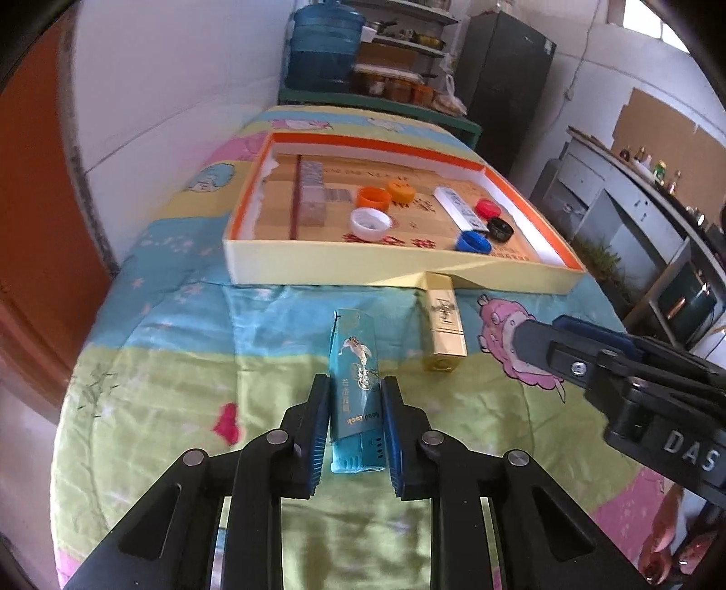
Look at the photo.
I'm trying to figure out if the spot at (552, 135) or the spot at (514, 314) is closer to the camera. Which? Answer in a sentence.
That would be the spot at (514, 314).

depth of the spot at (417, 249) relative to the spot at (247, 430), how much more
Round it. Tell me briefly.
Roughly 0.05 m farther from the camera.

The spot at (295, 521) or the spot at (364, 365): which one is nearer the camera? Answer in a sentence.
That would be the spot at (295, 521).

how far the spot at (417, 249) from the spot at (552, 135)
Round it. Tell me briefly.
About 2.43 m apart.

